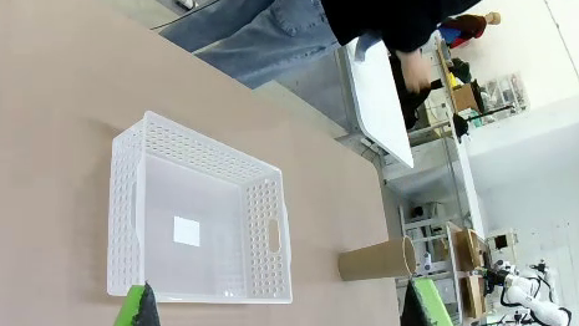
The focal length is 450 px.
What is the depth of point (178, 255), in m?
0.580
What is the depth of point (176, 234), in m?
0.588
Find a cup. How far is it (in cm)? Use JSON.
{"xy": [376, 256], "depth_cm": 91.9}
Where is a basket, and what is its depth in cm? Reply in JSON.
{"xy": [201, 227], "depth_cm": 63.0}
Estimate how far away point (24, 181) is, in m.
0.419
